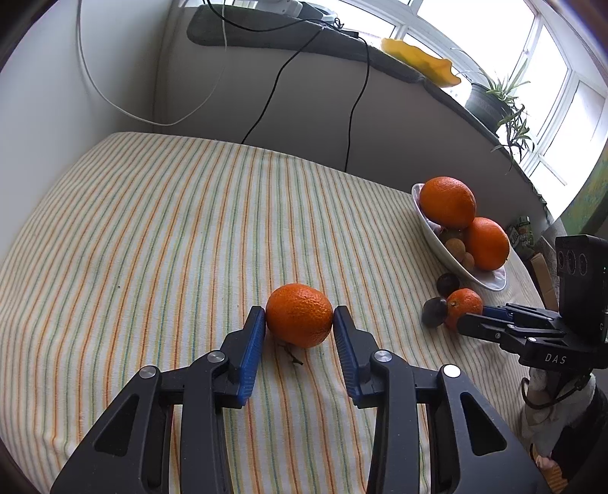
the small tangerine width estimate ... 3.4 cm
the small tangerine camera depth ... 10.7 cm
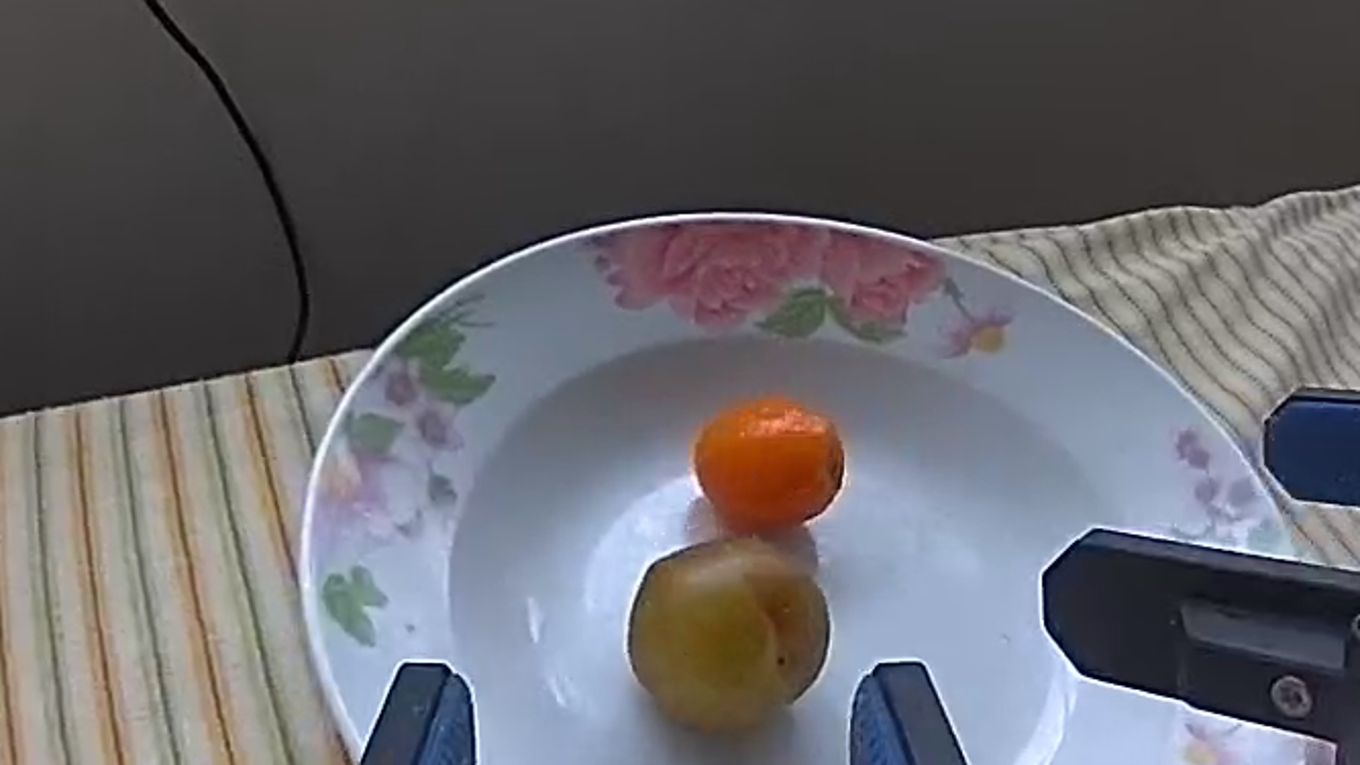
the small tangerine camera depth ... 23.0 cm
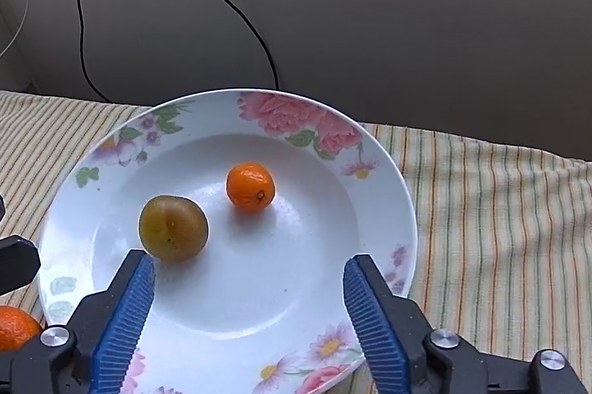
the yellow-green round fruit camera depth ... 17.2 cm
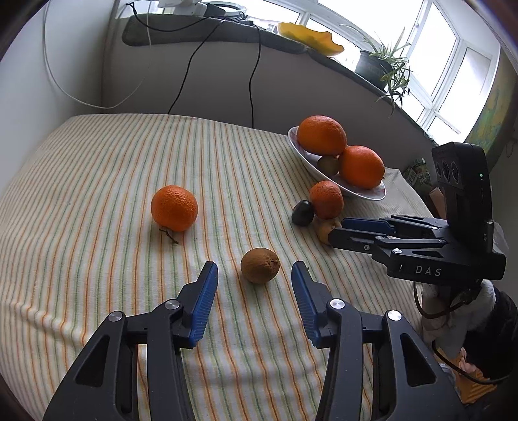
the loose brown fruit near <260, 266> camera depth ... 12.5 cm
